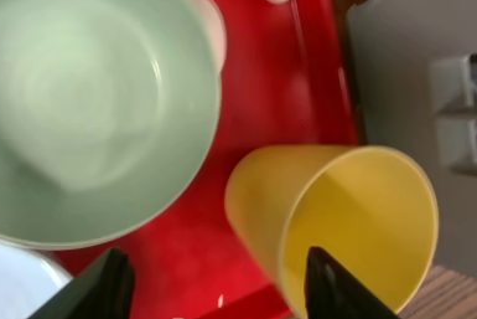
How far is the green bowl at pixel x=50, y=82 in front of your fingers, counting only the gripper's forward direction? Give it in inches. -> about 4.1 in
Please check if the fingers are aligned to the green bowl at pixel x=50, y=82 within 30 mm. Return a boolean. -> false
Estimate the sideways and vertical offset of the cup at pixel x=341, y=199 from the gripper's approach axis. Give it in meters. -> right: 0.062 m, down: 0.052 m
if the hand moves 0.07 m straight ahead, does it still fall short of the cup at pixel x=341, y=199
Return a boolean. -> true
